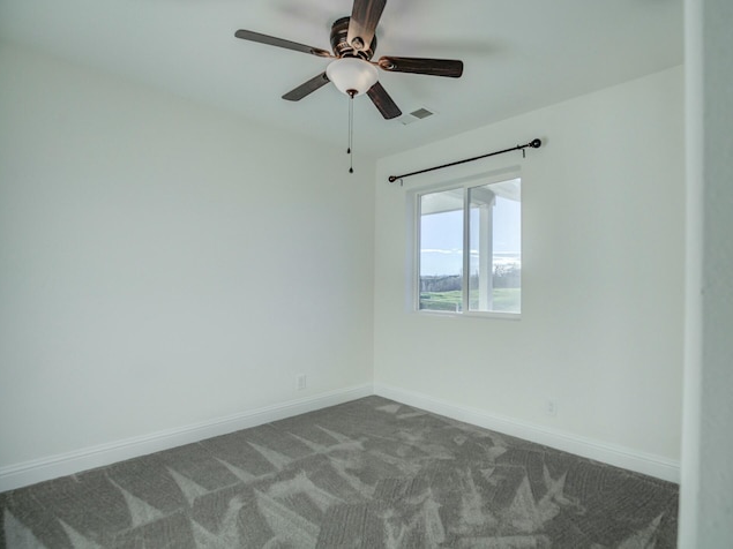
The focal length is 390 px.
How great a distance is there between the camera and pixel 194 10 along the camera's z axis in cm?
196

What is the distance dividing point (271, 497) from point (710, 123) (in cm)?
241

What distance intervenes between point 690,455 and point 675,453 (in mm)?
2697

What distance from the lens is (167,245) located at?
2.79m

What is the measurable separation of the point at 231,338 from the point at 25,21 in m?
2.25

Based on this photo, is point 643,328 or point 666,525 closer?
point 666,525

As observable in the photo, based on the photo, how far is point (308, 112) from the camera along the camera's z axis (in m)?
3.08

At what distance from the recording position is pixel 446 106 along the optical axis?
9.71 feet

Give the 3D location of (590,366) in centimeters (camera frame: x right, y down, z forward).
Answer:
(155, 63, 270)

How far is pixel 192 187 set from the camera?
2.92 meters

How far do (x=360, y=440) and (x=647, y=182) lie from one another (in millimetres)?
2639

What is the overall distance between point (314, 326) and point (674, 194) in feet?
9.41

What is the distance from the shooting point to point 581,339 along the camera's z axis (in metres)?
2.74

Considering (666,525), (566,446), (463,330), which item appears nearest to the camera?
(666,525)

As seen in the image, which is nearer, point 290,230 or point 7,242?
point 7,242

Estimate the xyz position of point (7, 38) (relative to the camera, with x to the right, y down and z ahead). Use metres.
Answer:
(-2.01, -1.32, 2.18)

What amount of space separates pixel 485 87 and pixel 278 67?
4.52ft

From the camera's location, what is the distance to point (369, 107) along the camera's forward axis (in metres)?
2.99

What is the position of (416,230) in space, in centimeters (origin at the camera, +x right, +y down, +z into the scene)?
(52, -46, 408)

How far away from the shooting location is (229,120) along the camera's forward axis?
123 inches

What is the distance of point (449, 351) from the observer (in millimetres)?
3552

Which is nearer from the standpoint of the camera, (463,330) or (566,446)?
(566,446)

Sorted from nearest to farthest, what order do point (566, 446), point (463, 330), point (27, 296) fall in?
point (27, 296) → point (566, 446) → point (463, 330)
